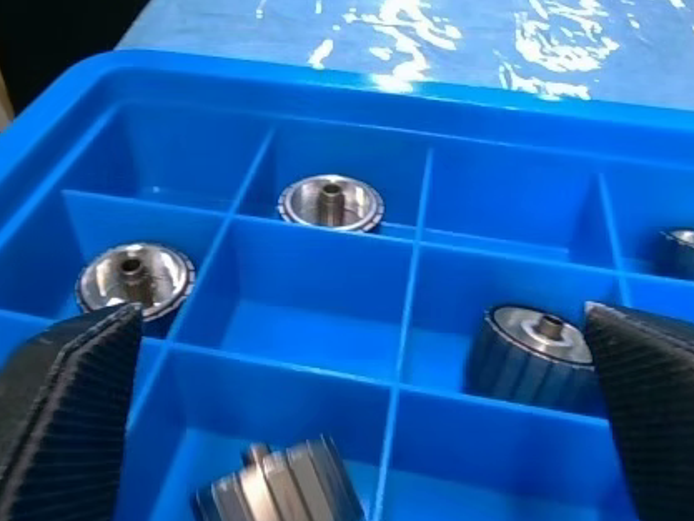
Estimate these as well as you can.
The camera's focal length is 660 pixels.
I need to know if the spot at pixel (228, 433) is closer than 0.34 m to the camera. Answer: Yes
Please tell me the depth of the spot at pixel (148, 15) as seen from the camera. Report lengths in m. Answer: 0.39
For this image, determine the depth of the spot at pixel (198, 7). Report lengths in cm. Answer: 40
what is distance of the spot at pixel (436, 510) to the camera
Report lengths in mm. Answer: 163
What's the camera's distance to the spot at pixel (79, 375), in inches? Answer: 3
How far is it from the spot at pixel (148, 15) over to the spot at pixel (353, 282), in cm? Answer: 27
